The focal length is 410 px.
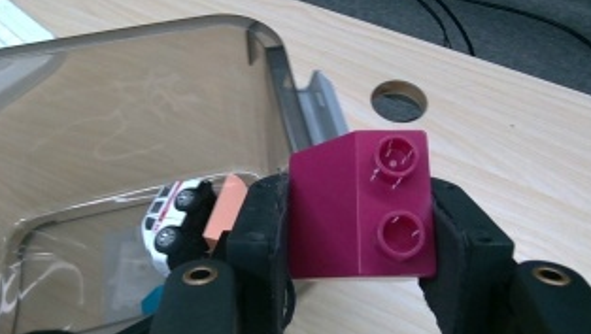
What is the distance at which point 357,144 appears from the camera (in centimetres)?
8.6

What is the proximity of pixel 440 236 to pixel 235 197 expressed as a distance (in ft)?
0.672

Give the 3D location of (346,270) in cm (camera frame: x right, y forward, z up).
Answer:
(1.0, 8.3, -2.1)

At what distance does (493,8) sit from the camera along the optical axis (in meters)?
1.399

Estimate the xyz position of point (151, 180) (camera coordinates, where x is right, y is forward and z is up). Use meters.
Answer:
(-0.111, 0.323, -0.011)

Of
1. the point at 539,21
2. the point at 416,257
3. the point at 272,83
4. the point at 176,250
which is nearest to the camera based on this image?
the point at 416,257

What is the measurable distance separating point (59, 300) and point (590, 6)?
1.750 meters

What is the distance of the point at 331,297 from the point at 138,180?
17.1cm

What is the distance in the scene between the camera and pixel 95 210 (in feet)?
1.027

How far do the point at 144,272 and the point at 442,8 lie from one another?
56.09 inches

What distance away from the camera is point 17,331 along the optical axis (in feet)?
0.881

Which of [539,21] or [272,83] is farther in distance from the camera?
[539,21]

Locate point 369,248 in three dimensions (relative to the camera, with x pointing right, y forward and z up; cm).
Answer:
(1.5, 8.1, -1.6)

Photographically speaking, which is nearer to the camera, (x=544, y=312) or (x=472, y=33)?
(x=544, y=312)

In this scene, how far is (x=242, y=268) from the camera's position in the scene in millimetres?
73

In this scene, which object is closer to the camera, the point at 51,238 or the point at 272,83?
the point at 272,83

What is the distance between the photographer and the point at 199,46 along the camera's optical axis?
0.762ft

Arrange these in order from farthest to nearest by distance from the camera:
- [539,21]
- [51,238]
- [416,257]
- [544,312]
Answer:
[539,21] → [51,238] → [416,257] → [544,312]

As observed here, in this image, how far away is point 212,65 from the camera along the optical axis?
24.3cm

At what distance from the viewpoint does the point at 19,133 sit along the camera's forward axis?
0.260m

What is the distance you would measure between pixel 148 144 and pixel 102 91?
0.053m

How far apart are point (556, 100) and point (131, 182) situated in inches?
14.35

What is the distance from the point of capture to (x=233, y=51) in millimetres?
236
